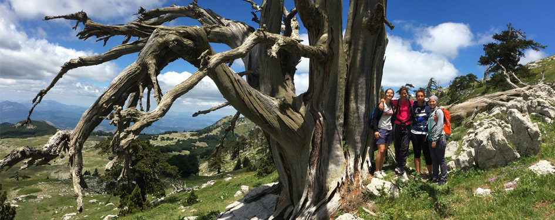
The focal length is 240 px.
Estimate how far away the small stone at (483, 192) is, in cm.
541.0
